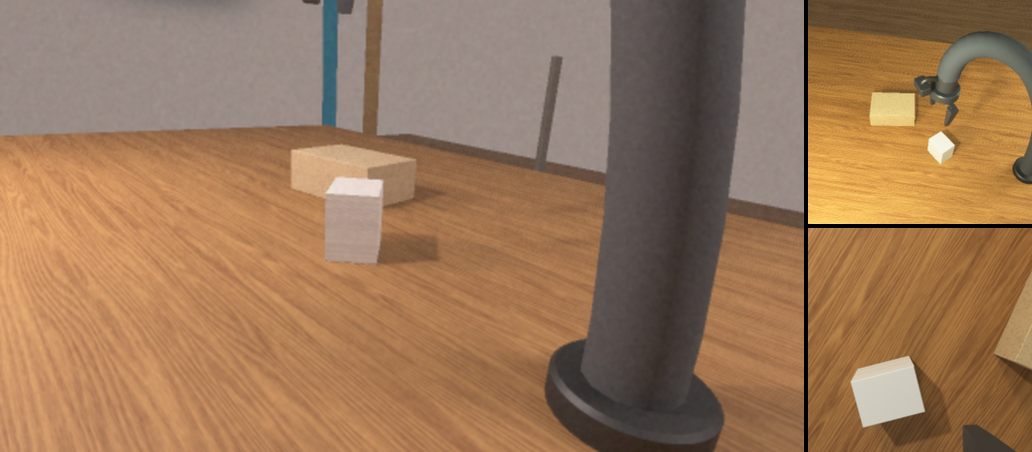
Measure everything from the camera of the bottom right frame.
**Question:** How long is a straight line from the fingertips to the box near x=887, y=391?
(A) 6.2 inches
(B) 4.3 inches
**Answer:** A

